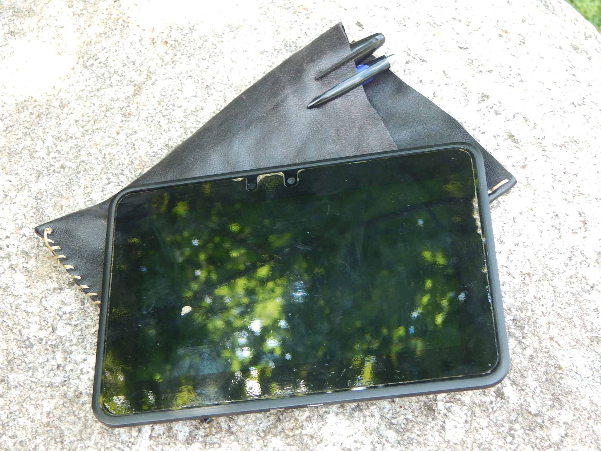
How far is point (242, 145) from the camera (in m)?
0.609
